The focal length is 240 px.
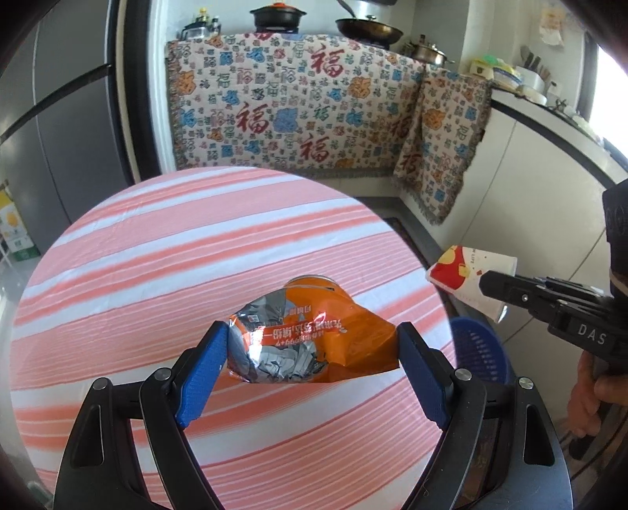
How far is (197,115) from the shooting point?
0.614 m

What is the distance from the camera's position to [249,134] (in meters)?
0.718

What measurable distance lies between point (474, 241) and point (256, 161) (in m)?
0.815

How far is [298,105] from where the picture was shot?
681 mm

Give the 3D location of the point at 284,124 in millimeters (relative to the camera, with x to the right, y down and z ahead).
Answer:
(-95, -442, 723)

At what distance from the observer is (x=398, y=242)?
0.321m

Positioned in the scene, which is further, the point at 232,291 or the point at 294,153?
the point at 294,153

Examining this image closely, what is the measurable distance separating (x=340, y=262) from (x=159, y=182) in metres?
0.371

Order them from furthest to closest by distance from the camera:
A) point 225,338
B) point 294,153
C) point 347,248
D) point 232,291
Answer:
point 294,153 → point 347,248 → point 232,291 → point 225,338

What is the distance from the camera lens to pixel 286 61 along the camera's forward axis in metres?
0.560

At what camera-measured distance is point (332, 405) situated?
16.4cm

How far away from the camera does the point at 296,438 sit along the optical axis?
14.1cm

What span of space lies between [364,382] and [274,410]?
0.259 ft

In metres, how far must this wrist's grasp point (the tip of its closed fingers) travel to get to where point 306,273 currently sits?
0.132

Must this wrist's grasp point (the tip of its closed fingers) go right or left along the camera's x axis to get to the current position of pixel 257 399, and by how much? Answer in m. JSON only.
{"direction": "left", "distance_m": 0.043}

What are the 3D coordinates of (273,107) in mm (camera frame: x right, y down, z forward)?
(-127, -481, 668)

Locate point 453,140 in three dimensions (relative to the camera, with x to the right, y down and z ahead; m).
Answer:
(0.480, -0.387, 0.636)

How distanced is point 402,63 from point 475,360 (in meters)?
0.976

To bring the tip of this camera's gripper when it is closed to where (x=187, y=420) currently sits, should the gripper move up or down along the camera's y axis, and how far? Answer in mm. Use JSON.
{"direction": "down", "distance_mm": 24}

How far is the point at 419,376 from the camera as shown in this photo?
0.271 feet

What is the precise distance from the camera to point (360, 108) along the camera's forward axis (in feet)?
2.384

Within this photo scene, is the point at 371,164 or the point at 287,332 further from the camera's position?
the point at 371,164

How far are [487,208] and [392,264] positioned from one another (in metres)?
0.571

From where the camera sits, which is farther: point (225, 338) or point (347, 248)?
point (347, 248)

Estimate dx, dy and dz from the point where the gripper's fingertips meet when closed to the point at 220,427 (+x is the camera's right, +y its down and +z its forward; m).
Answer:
(-0.070, 0.097, 0.006)

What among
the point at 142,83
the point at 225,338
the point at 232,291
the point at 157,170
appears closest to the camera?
the point at 225,338

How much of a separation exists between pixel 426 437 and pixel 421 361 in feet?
0.482
